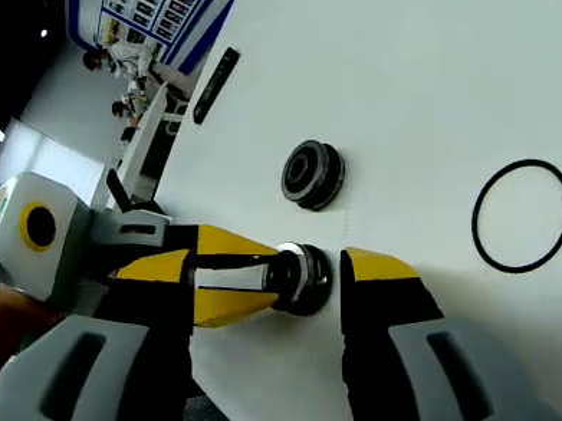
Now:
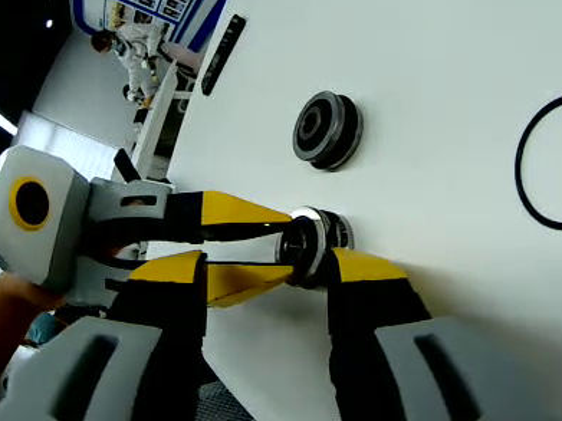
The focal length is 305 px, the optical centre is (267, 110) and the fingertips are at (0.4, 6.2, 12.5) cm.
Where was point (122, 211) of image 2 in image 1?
[122, 238]
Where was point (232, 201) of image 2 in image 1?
[225, 235]
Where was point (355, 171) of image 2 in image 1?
[337, 212]
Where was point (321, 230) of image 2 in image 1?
[303, 264]
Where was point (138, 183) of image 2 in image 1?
[137, 212]
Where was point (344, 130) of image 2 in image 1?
[327, 175]
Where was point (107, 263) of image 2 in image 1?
[105, 283]
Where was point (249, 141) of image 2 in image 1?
[239, 176]
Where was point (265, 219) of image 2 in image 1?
[254, 251]
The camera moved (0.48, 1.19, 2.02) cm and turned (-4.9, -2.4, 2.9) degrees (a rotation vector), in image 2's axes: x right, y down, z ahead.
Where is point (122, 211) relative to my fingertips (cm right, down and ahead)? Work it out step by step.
In image 1: (122, 238)
Lens distortion: too large to triangulate
Depth ≈ 15.3 cm
Right of the camera ≈ -8.3 cm
Down from the camera ≈ 5.8 cm
Offset = (right, down, depth) − fingertips = (-8.3, 5.8, 15.3) − (0.4, 6.2, 12.5) = (-8.7, -0.4, 2.8) cm
Between the fingers? no
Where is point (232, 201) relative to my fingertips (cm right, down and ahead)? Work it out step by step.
In image 1: (225, 235)
Lens distortion: small
Without the rotation = (225, 235) rotated by (4.9, 2.4, -2.9) degrees = (245, 207)
Disparity in x = 245 − 232 = 13 px
Pixels from centre = 245 − 267 = -22 px
Depth = (focal length × move right − pixels from centre × move ahead) ÷ disparity = (305 × 0.48 − (-22) × 2.02) ÷ 13 = (146.4 − (-44.44)) ÷ 13 = 190.84 ÷ 13 = 14.7 cm
Right of the camera ≈ -1.8 cm
Down from the camera ≈ 4.5 cm
Offset = (right, down, depth) − fingertips = (-1.8, 4.5, 14.7) − (0.4, 6.2, 12.5) = (-2.2, -1.7, 2.2) cm
Between the fingers? no
